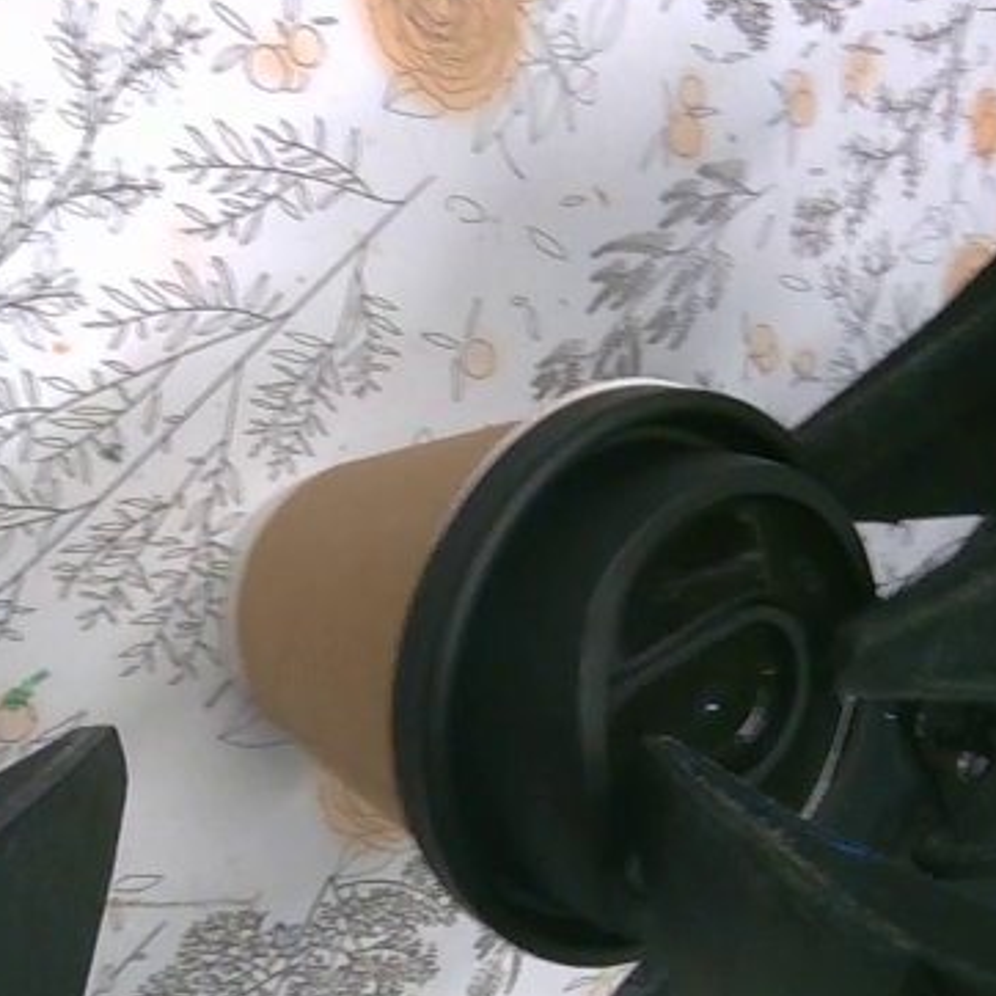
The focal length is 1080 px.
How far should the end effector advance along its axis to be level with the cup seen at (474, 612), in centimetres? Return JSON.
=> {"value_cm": 0.9}
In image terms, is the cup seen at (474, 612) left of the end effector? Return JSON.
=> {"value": false}
